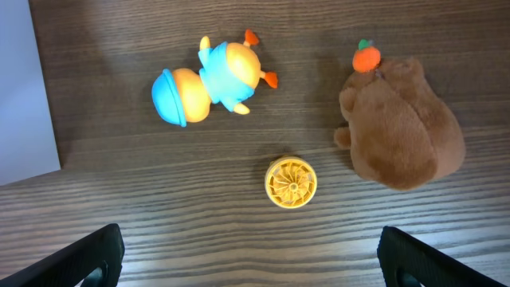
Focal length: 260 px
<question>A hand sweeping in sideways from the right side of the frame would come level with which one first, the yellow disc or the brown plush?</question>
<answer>the brown plush</answer>
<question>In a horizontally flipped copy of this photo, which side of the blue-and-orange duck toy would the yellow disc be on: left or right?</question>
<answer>left</answer>
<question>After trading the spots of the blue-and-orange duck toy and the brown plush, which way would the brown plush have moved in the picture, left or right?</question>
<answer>left</answer>
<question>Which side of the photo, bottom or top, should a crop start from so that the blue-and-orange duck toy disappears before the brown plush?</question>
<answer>top</answer>
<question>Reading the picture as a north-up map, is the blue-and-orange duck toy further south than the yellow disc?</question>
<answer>no</answer>
